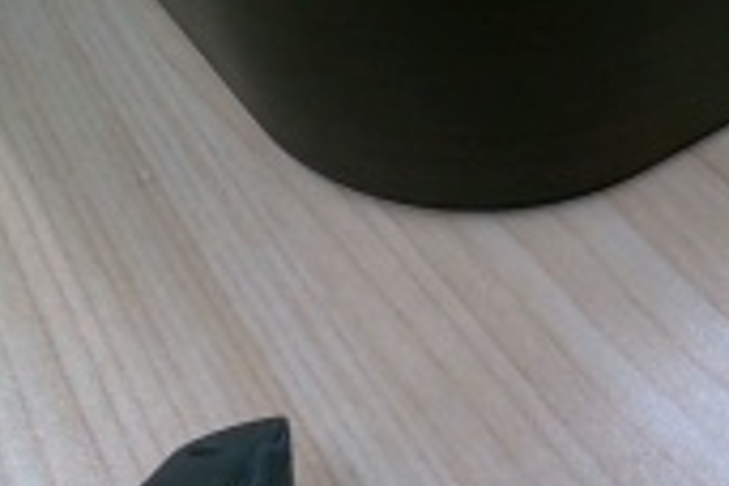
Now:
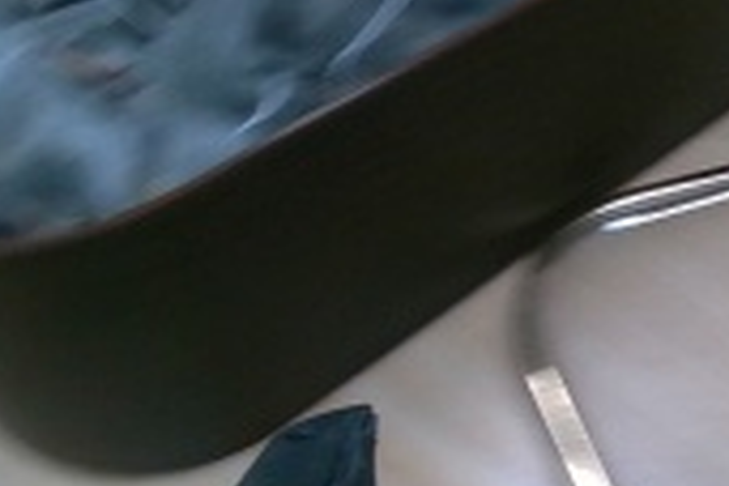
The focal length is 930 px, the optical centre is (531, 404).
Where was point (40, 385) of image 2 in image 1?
[379, 24]
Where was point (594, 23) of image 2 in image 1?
out of view
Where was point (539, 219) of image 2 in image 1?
out of view
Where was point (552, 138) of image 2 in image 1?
out of view
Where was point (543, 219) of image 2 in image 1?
out of view
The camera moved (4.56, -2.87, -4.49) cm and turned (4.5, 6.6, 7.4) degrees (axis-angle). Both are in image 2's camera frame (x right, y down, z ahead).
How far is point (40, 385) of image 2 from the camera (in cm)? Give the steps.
Same point in image 1: (379, 24)
Lens distortion: small
Corrected for the turn = (379, 24) rotated by (-4.5, -6.6, -7.4) degrees = (229, 127)
Parallax in y = 127 - 385 = -258 px
Pixels from centre = 127 - 404 = -277 px
Depth = (focal length * move down - pixels from centre * move ahead) / parallax = (930 * (-2.87) - (-277) * (-4.49)) / (-258) = (-2669.1 - 1243.73) / (-258) = -3912.83 / (-258) = 15.2 cm
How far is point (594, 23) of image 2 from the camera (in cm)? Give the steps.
Same point in image 1: out of view, so can't triangulate
Depth by eye ~ 17.4 cm
